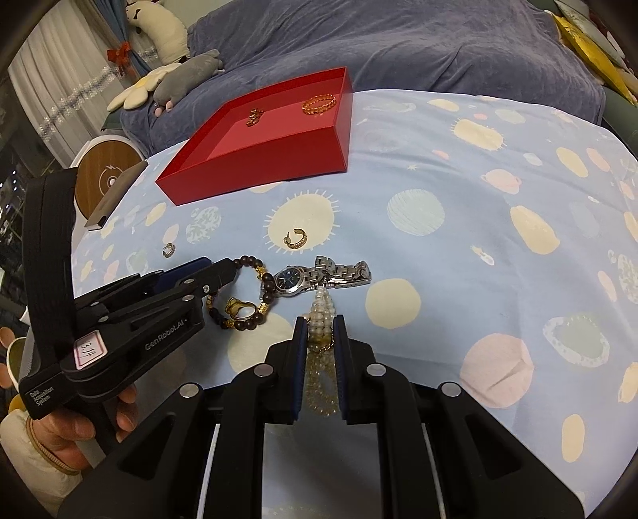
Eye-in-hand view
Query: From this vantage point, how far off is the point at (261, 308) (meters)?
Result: 0.165 meters
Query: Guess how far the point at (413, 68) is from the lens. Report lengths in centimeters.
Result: 54.2 centimeters
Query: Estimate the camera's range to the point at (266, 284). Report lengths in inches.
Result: 6.7 inches
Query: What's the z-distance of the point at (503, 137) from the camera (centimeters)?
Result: 20.0 centimeters
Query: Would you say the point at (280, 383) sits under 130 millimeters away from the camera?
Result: yes
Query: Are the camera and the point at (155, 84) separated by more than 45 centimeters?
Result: yes
